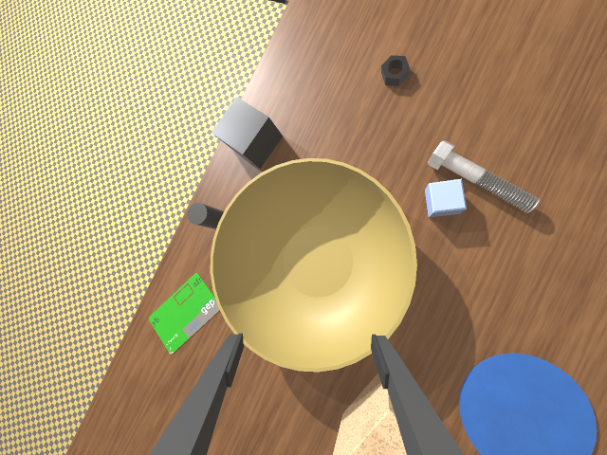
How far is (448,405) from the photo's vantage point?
273 millimetres

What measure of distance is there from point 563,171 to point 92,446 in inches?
23.51

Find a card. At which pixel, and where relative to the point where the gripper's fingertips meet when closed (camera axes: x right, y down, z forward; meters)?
(184, 313), offset (-0.143, 0.039, 0.186)

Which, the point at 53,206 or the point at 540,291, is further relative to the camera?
the point at 53,206

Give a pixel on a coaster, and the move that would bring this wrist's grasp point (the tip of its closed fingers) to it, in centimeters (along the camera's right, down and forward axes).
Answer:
(525, 409), offset (19.0, 9.3, 9.0)

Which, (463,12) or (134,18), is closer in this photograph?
(463,12)

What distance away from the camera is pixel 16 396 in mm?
1357

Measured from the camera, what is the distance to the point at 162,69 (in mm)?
1391

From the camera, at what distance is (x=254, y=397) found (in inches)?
12.54

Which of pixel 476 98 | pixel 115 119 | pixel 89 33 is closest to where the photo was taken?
pixel 476 98

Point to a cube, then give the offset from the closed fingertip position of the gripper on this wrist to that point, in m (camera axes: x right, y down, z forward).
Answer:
(445, 198), offset (0.127, -0.089, 0.105)

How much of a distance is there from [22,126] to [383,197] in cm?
211.2

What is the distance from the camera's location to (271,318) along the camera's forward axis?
30.3cm

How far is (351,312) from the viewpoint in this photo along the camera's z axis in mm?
293

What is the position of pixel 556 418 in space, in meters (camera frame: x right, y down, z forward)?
(0.213, 0.161, 0.249)

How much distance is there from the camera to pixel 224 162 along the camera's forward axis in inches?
14.37

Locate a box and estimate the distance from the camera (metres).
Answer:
[370,425], 0.206 metres

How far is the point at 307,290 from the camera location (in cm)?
31.5

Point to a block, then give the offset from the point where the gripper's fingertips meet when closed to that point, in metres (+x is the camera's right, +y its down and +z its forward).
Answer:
[248,132], offset (-0.060, -0.162, 0.143)

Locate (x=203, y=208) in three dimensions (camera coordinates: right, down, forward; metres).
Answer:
(-0.100, -0.019, 0.295)

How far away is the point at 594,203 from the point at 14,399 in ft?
6.850

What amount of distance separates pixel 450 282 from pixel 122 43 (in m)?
1.858

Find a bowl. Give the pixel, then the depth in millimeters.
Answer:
(313, 264), 317 millimeters
